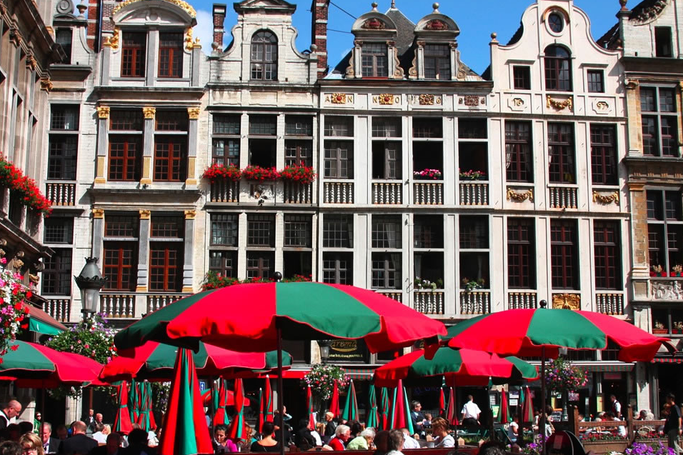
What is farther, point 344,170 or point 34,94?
point 344,170

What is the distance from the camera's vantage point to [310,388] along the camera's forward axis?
89.3 feet

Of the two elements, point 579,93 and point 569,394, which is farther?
point 579,93

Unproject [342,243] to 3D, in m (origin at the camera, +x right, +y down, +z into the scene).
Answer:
(0.03, 0.56, 29.70)

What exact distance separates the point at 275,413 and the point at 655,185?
16.3 metres

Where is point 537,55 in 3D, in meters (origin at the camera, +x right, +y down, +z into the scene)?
(7.02, -6.17, 31.71)

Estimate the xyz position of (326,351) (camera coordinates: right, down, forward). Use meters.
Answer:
(-0.48, 4.04, 28.47)

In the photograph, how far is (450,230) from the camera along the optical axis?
30010 mm

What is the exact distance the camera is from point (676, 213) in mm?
31492

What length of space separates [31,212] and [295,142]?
9.48m

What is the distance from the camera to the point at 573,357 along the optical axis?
2824 centimetres

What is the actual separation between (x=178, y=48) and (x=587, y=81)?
14.5 m

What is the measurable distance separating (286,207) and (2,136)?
1045cm

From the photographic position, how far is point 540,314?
32.8ft

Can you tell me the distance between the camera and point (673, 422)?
19.0 m

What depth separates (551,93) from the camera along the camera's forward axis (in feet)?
103

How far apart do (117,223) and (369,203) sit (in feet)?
27.7

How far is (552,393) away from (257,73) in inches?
569

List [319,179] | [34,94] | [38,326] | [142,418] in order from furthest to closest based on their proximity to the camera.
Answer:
1. [319,179]
2. [34,94]
3. [142,418]
4. [38,326]

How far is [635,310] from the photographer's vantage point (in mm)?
30221

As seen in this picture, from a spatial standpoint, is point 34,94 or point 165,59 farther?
point 165,59

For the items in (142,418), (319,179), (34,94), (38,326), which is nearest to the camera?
(38,326)

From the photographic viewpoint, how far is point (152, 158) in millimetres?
29307
